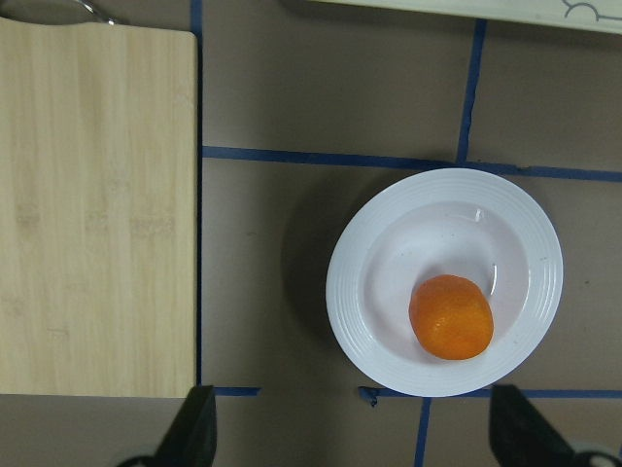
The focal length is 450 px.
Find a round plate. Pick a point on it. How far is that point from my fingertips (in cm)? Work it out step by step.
Where the fingertips would meet: pixel (348, 396), depth ≈ 16.0 cm
Round plate: pixel (465, 223), depth ≈ 43.5 cm
Ahead = object depth - fingertip depth = 43.5 - 16.0 = 27.5 cm
Right of the fingertips ≈ 13.3 cm
Down from the fingertips ≈ -6.8 cm
Total distance = sqrt(ahead^2 + right^2 + down^2) = sqrt(27.5^2 + 13.3^2 + (-6.8)^2) = 31.3 cm
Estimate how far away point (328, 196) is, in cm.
43.5
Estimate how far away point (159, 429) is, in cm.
47.5
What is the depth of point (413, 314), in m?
0.423
